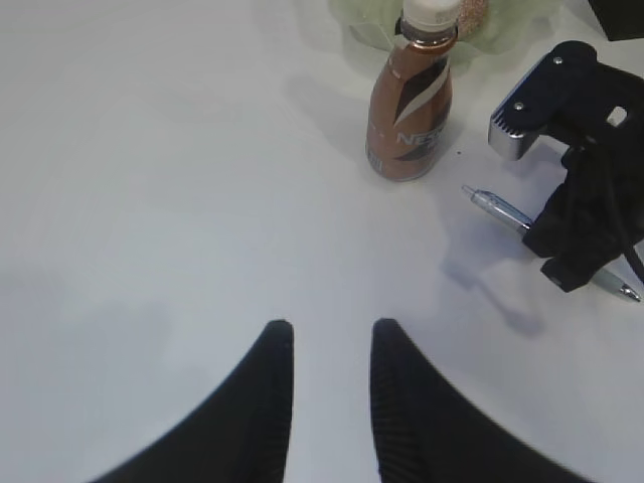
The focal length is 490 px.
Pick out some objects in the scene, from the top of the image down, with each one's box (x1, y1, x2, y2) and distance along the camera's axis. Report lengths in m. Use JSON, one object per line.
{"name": "brown plastic bottle", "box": [366, 0, 461, 181], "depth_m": 0.329}
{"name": "silver pen", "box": [463, 185, 642, 303], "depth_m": 0.399}

